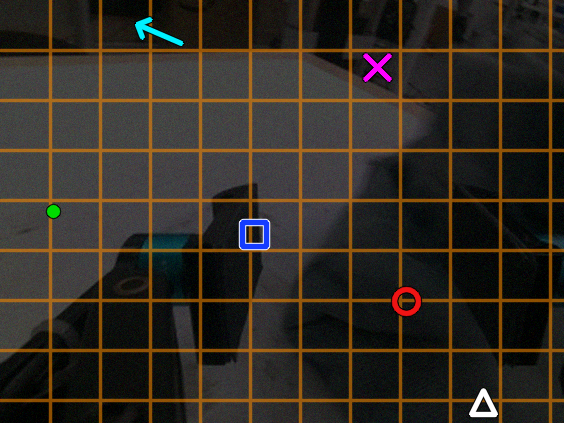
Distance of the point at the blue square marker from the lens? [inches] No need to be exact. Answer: 4
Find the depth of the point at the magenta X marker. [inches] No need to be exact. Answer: 115
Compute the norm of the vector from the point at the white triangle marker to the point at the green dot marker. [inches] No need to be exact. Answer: 9
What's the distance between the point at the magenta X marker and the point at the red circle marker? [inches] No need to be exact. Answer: 121
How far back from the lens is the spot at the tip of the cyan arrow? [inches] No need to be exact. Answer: 97
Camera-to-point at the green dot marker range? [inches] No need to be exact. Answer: 9
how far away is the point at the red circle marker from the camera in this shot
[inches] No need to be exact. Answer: 6
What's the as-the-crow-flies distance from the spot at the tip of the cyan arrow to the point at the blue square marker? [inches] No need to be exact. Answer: 109
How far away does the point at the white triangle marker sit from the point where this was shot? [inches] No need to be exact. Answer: 5
